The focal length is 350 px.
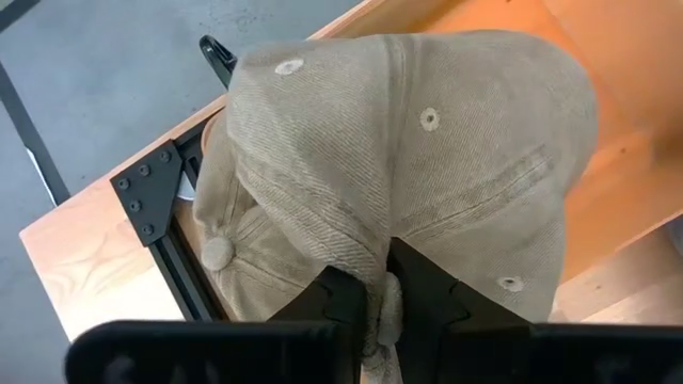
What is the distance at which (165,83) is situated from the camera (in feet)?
3.918

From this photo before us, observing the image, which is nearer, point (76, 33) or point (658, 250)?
point (658, 250)

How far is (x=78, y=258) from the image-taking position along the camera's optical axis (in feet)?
0.951

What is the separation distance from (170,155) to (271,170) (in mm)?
210

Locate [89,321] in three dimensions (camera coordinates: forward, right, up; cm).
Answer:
(28.5, -21.3, -10.5)

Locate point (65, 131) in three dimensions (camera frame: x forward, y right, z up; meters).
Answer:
(1.253, -1.023, 0.235)

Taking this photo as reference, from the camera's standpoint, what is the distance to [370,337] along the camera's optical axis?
87 mm

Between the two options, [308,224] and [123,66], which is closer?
[308,224]

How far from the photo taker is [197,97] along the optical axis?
46.18 inches

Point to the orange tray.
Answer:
[607,182]

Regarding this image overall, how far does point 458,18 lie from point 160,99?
3.983 feet

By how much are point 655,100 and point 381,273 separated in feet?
0.847

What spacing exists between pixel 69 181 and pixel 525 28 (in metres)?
1.509

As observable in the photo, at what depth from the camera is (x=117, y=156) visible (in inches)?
47.87

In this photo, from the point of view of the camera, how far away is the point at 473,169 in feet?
0.392

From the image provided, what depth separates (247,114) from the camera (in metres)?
0.099

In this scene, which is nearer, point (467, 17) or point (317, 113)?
point (317, 113)

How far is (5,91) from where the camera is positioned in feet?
4.244
